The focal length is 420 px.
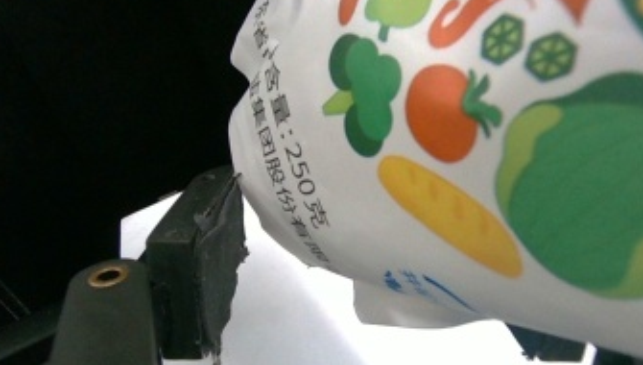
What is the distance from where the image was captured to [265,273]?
259 mm

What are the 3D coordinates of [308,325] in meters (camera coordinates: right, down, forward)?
(-0.007, 0.074, 0.218)

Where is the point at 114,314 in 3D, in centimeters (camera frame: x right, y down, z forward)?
(-3.1, 2.0, 6.3)

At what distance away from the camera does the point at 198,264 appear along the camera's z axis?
0.242ft

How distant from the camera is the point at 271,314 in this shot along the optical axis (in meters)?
0.231

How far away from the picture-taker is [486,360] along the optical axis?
177 millimetres

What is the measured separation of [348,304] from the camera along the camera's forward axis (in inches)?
8.76

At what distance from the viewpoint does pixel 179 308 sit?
0.075 meters

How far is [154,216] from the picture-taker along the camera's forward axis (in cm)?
36.1

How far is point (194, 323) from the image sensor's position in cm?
7.5

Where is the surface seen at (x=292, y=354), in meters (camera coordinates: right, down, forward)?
(-0.014, 0.084, 0.205)

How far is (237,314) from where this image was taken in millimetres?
238
